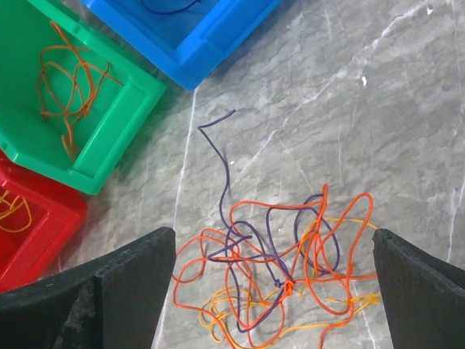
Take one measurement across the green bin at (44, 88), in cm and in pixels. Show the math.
Real span ≈ 12.2 cm
Endpoints: (4, 151), (87, 25)
Span in pixels = √((87 - 4)² + (151 - 25)²) = 151 px
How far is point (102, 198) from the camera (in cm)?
34.5
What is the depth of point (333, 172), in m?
0.28
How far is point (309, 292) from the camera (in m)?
0.27
